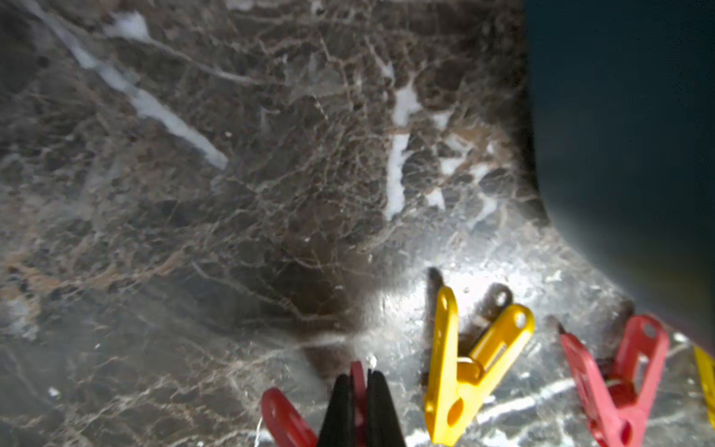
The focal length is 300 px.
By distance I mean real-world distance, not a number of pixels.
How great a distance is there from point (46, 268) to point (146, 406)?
0.06m

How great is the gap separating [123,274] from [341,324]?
0.249 feet

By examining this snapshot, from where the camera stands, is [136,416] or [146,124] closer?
[146,124]

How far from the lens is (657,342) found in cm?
10.7

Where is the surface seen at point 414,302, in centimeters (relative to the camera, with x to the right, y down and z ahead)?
(2.0, 2.6, 11.0)

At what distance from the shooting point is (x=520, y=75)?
0.294 feet

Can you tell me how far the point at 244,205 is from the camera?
0.10m

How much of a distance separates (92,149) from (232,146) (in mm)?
42

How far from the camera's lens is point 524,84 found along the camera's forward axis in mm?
90

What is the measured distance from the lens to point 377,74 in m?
0.09

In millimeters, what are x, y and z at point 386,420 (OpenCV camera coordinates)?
(7, 44, 74)

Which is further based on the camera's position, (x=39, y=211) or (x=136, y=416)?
(x=136, y=416)

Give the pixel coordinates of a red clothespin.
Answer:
(357, 371)

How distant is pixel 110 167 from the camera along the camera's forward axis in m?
0.09

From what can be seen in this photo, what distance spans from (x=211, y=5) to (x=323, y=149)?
47 mm

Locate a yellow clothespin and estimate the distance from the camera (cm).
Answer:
(468, 372), 10.9 cm

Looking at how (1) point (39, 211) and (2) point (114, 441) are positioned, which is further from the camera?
(2) point (114, 441)

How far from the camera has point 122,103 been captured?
0.286ft

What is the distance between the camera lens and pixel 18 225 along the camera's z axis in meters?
0.10
